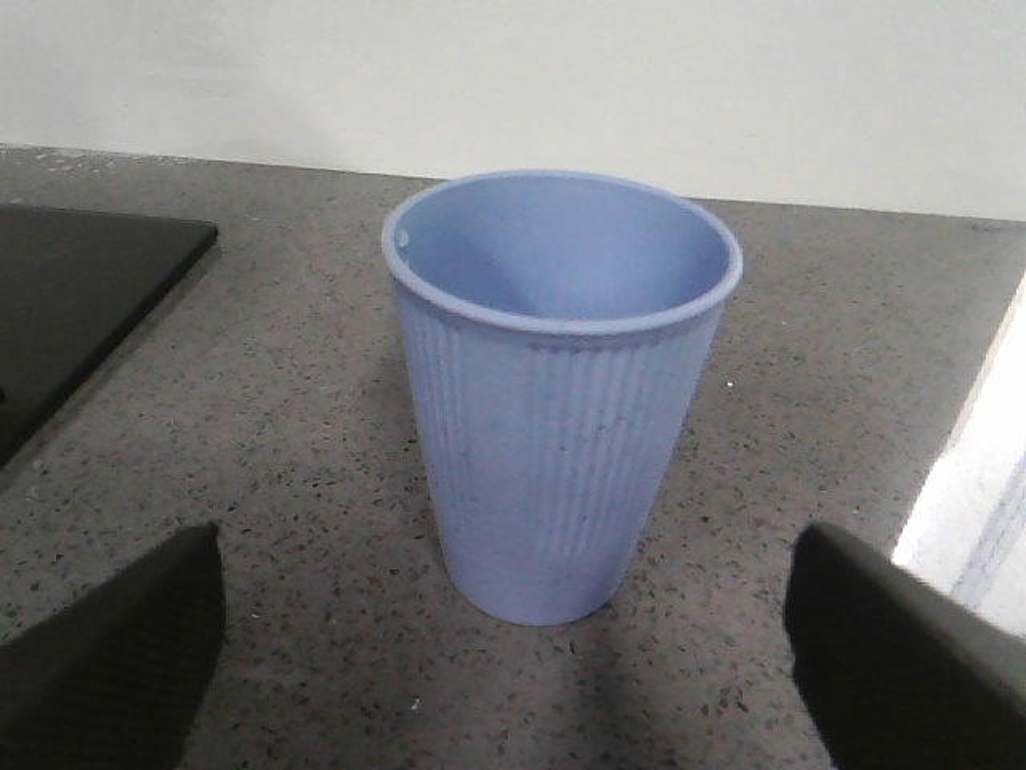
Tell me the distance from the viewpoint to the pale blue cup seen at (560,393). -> About 15.6 cm
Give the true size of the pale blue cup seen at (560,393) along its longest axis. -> About 11.4 cm
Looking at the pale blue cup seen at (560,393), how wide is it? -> About 6.7 cm
